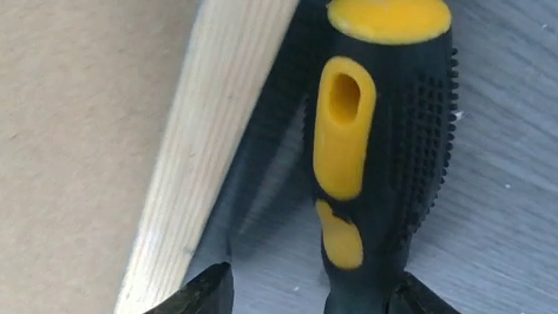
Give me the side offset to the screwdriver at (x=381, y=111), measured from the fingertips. 0.015 meters to the right.
